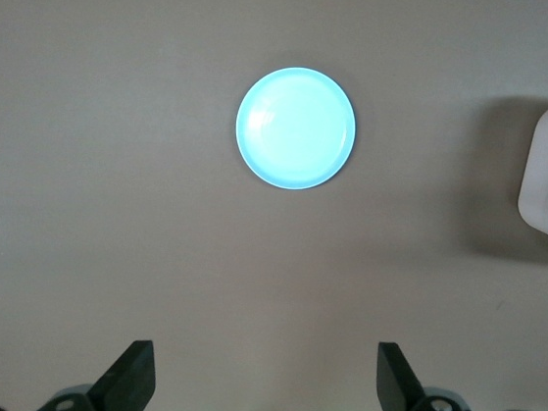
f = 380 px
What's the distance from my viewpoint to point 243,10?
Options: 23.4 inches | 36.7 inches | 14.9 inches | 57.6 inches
23.4 inches
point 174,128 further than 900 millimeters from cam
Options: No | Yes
No
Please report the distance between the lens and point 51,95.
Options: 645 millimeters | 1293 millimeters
645 millimeters
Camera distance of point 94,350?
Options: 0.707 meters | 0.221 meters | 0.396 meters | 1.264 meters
0.707 meters
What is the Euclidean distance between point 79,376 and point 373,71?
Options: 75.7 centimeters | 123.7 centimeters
75.7 centimeters
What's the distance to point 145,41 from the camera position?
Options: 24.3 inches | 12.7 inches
24.3 inches
